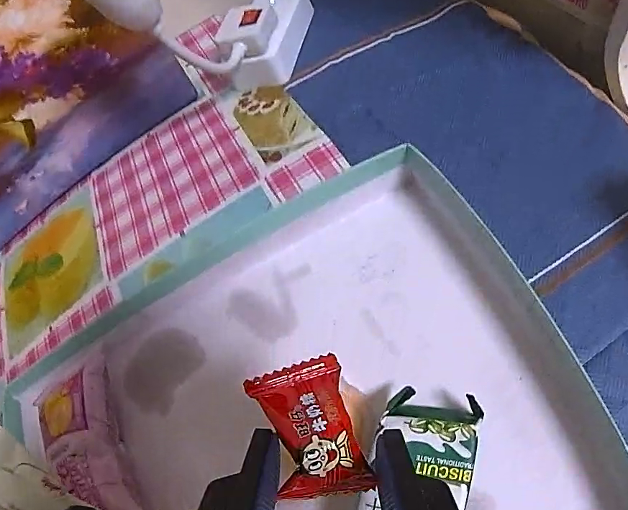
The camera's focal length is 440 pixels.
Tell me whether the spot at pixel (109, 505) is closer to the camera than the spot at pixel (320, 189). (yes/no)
yes

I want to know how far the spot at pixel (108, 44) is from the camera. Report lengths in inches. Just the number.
11.6

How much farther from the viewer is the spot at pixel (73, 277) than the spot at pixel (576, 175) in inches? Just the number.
2.9

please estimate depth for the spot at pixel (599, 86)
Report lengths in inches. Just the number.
12.4

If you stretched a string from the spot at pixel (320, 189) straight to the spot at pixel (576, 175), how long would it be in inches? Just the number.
5.8

